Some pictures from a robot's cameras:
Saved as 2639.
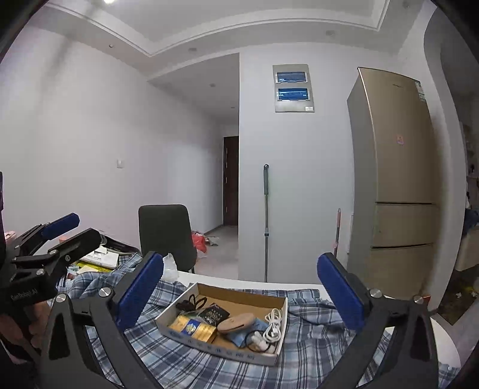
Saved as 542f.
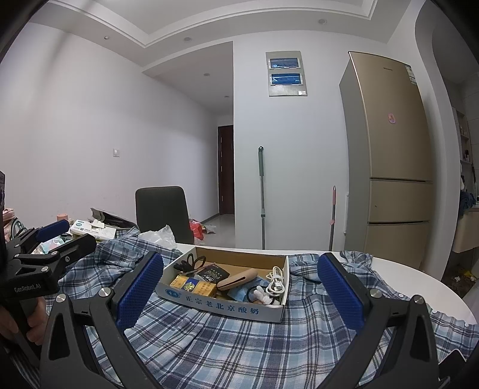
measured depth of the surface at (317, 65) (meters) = 1.2
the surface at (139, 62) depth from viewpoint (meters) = 1.6
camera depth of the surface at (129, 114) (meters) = 1.7
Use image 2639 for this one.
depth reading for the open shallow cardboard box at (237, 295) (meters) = 0.4
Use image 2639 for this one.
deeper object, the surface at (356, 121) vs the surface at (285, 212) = surface at (285, 212)
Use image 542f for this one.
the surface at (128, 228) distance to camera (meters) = 0.6
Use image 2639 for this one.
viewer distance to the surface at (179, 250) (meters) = 1.2
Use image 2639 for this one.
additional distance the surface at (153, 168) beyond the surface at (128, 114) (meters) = 0.5
